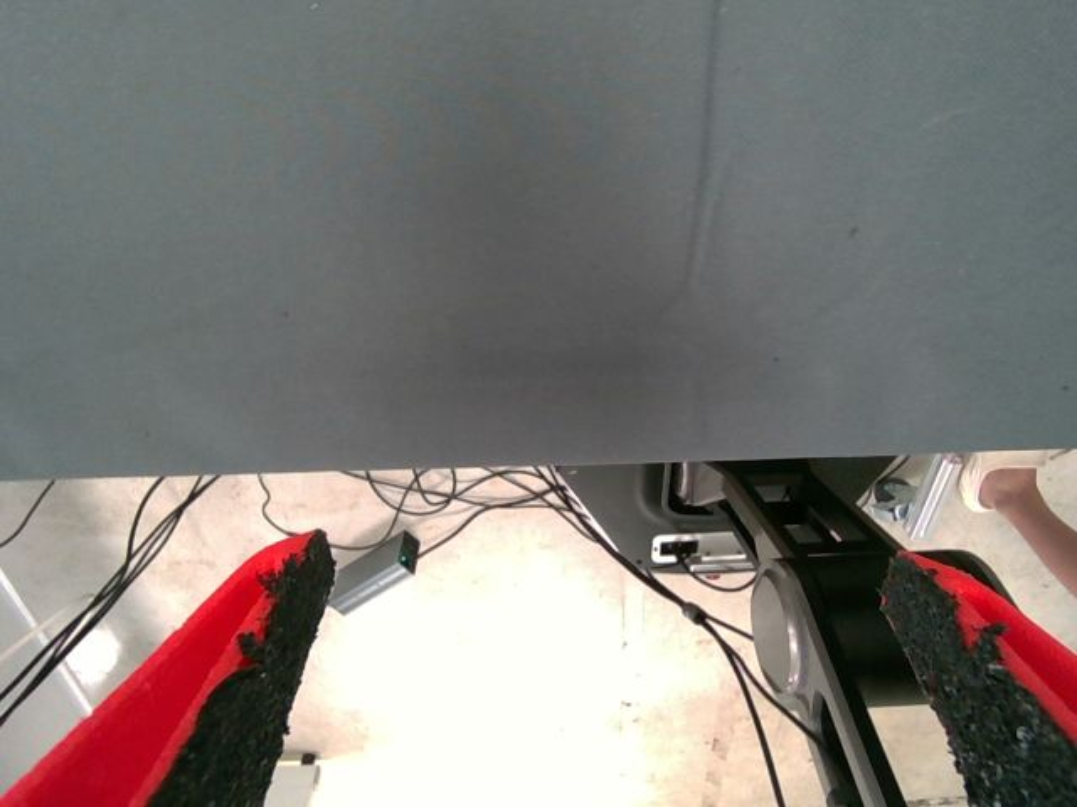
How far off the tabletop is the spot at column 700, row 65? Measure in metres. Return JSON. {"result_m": 0.00}
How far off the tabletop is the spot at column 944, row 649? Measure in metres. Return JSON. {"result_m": 0.14}
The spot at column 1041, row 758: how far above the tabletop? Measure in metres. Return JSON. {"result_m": 0.15}
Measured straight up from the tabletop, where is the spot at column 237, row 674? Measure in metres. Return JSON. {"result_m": 0.14}
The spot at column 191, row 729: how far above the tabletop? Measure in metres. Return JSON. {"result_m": 0.15}
